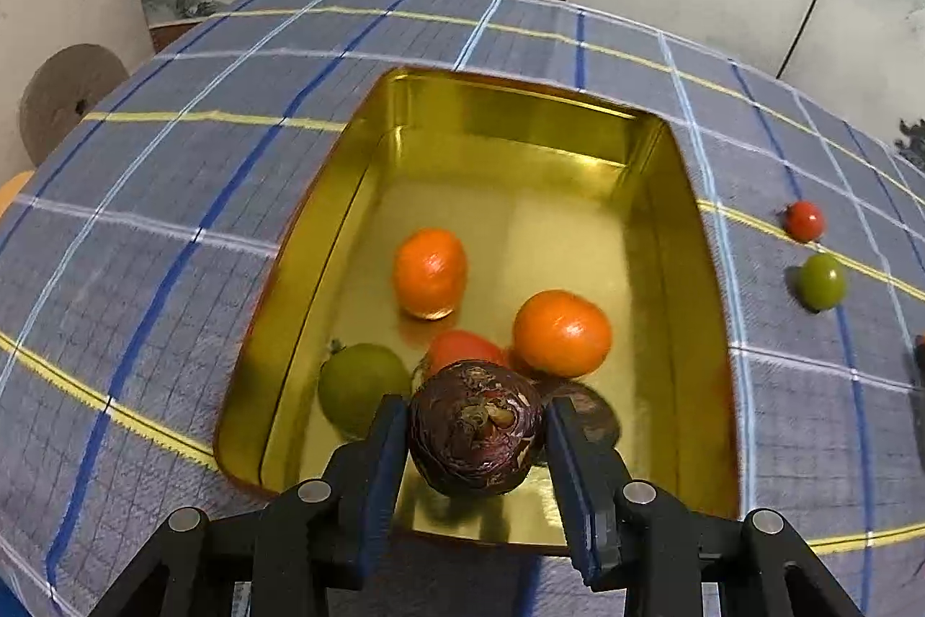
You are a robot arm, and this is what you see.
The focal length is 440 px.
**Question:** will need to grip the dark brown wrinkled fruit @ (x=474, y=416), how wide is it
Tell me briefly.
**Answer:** Looks like 3.3 centimetres.

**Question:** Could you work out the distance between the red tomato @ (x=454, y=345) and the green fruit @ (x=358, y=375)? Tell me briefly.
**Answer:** Around 3.8 centimetres.

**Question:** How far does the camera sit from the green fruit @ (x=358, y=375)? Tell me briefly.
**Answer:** That's 14.9 centimetres.

